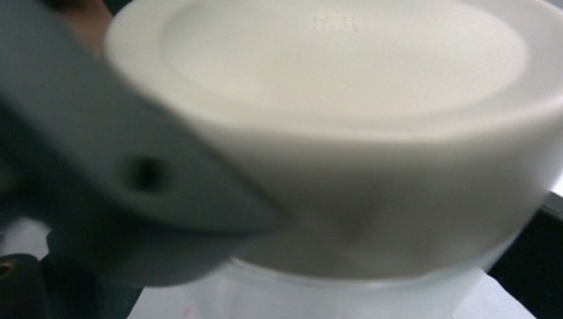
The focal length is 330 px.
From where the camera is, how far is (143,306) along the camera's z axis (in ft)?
0.622

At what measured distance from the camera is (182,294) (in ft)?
0.636

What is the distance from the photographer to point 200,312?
186 mm

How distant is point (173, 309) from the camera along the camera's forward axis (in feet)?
0.615

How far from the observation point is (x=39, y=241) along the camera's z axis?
0.230 m

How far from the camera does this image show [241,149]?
1.68 inches

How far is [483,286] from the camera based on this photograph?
18.3cm

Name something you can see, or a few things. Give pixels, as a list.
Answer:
- lid [359,74]
- translucent jar [343,309]

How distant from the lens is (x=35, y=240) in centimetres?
23.1
